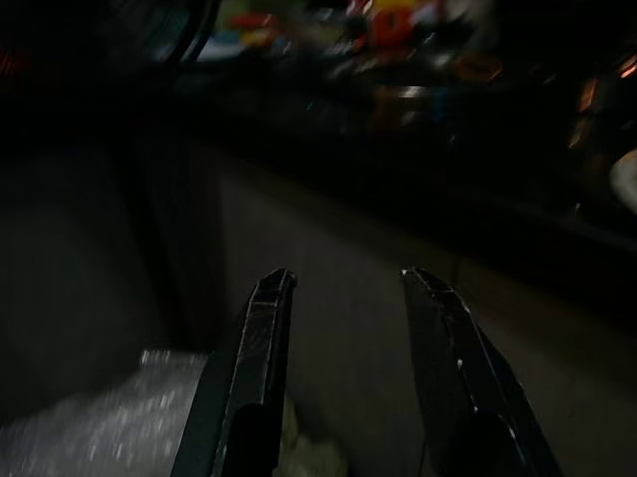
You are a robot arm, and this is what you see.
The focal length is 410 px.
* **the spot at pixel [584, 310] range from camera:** 247 millimeters
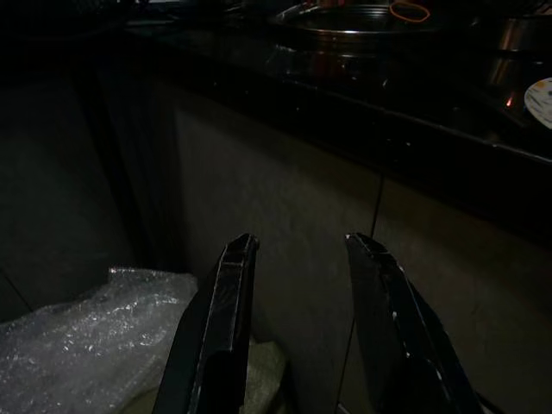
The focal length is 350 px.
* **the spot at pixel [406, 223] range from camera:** 295 millimeters
